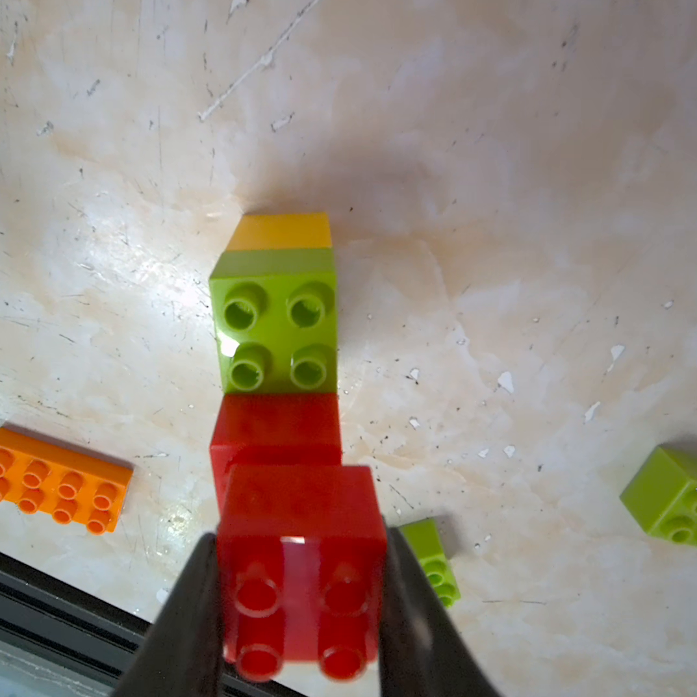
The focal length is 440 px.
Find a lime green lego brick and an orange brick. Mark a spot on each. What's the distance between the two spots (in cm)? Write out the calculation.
Lime green lego brick: at (273, 290), depth ≈ 10.9 cm
Orange brick: at (52, 479), depth ≈ 20.0 cm
Offset across the image ≈ 13.1 cm
Depth offset = 20.0 - 10.9 = 9.1 cm
Straight-line distance = √(offset across the image² + depth offset²) = √(13.1² + 9.1²) = 16.0 cm
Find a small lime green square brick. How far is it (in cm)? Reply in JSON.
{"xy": [684, 495], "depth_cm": 18.1}
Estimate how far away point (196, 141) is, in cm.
15.0
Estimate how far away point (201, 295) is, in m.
0.172
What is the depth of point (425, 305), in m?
0.171
